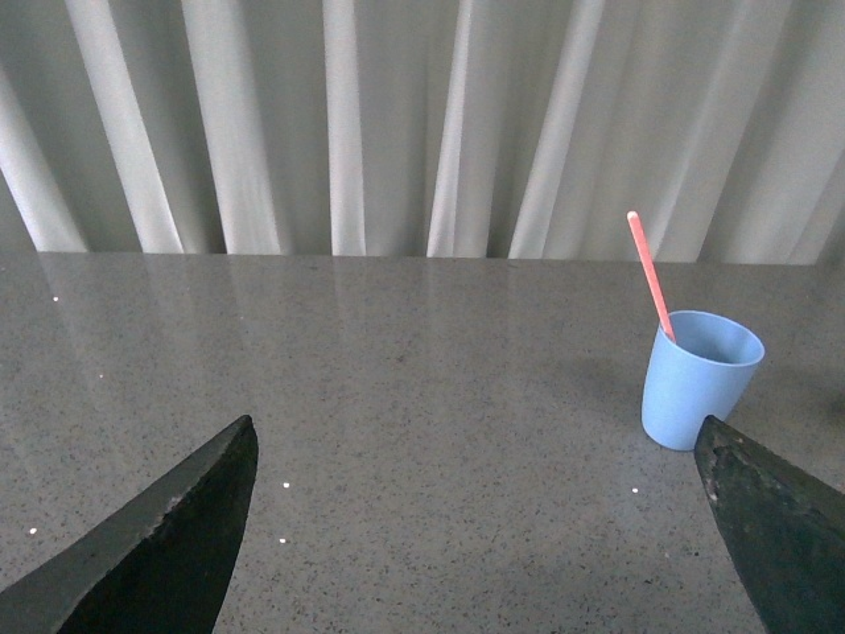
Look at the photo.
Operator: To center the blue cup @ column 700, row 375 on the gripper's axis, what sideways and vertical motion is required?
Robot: right 7.8 inches / down 6.3 inches
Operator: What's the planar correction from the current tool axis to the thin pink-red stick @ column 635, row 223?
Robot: right 5.4 inches / down 1.9 inches
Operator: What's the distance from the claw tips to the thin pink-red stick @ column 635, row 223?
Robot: around 11.8 inches
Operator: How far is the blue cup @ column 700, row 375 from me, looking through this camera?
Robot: around 15.4 inches
